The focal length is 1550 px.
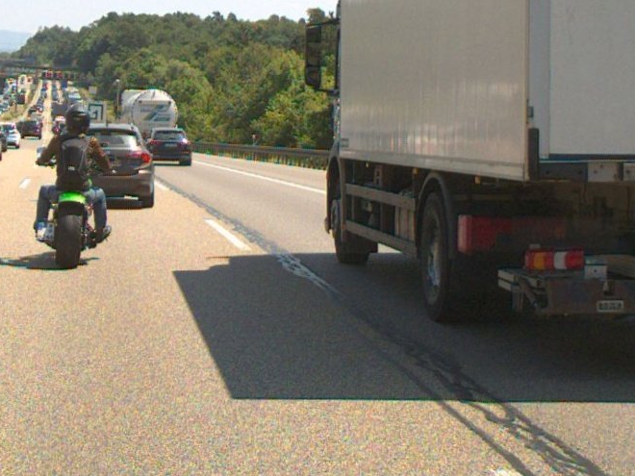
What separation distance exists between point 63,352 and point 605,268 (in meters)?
3.50

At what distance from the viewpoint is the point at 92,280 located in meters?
14.8

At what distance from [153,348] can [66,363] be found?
1004mm

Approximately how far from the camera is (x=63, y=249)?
15.5 meters

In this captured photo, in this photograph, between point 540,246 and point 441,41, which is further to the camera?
point 441,41

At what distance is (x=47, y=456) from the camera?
23.5ft

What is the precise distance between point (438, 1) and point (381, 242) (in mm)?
4893

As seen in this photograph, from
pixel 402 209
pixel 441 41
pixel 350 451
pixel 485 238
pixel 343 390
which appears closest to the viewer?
pixel 350 451

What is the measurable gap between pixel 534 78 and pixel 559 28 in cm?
56

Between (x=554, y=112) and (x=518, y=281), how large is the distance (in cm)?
248

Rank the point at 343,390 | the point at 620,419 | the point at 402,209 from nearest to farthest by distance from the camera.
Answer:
the point at 620,419
the point at 343,390
the point at 402,209

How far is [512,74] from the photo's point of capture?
395 inches

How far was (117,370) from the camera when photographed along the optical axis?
9.61 m

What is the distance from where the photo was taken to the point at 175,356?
33.2 feet

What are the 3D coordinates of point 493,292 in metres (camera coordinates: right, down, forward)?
(1.27, 0.37, 11.55)

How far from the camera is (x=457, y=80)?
38.0 ft

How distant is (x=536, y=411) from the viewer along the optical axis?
339 inches

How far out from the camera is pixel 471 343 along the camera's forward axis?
11214 mm

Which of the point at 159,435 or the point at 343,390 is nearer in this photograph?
the point at 159,435

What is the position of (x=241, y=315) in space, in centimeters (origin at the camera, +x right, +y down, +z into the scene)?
(-61, 58, 1230)

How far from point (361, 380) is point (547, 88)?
6.56 ft

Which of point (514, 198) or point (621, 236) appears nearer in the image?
point (621, 236)

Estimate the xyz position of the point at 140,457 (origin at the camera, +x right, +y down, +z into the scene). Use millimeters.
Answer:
(-809, 955, 7151)
